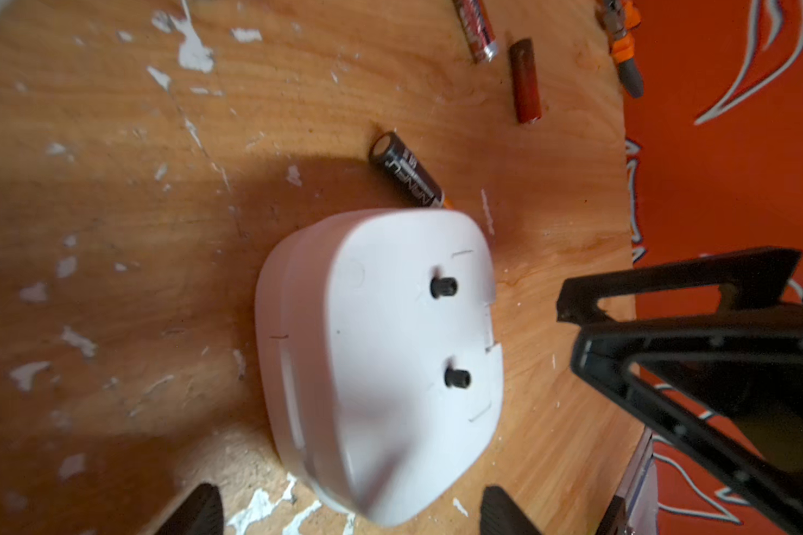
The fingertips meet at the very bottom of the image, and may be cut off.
### What's the image-vertical offset of the black-and-gold AA battery located at (394, 158) from the gripper's line in the wrist camera? I need it in inches. Tell me briefly.
2.7 inches up in the tool frame.

### How far ahead, along the approach direction, is the black-and-gold AA battery located at (394, 158) from the gripper fingers? I need it in inches. Tell me briefly.
3.7 inches.

### My fingers vs the black-and-gold AA battery located at (394, 158): how far apart, left to right? I need it in inches. Tell me briefly.
0.6 inches right.

### For alignment with the red battery located at (470, 8), is a left correction of the hand required? Return a boolean.
false

### How far must I push the gripper forward so the fingertips line up with the red battery located at (470, 8)? I need it in inches. Tell me briefly.
About 7.1 inches along the axis.

